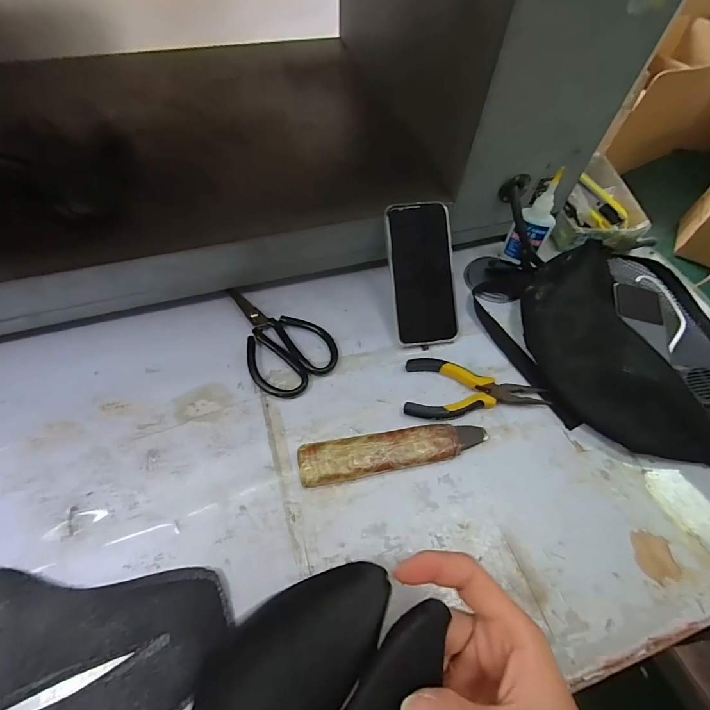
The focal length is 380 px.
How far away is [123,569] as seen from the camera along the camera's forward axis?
0.32 m

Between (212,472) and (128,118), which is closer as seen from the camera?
(212,472)

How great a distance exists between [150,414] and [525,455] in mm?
392

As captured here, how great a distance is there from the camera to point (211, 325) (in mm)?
452

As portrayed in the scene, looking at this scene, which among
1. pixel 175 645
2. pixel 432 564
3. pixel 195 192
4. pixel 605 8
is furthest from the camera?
pixel 195 192

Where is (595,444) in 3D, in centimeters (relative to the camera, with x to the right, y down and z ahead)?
(25.3, 9.4, 39.2)

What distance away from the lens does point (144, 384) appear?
416mm

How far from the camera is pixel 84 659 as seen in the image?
28.1 cm

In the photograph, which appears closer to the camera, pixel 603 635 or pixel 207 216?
pixel 603 635

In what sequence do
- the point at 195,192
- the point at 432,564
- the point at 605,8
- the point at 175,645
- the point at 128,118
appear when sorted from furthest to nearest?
the point at 128,118 > the point at 195,192 > the point at 605,8 > the point at 175,645 > the point at 432,564

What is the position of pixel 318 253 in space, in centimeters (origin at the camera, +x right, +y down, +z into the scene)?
(-4.6, -12.8, 47.6)

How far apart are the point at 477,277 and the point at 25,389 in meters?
0.55

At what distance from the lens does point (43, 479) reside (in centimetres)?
35.7

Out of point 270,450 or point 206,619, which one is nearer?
point 206,619

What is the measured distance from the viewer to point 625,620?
30.8 centimetres

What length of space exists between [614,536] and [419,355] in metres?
0.26

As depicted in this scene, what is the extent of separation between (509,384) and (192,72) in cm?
67.1

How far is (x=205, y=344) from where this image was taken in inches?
17.36

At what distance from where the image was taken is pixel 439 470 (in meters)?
0.37

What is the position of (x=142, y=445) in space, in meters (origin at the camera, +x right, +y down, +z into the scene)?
(-0.214, 0.091, 0.379)

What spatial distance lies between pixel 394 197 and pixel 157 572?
0.47m

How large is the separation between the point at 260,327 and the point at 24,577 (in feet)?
0.99

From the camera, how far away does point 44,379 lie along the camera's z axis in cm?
41.3
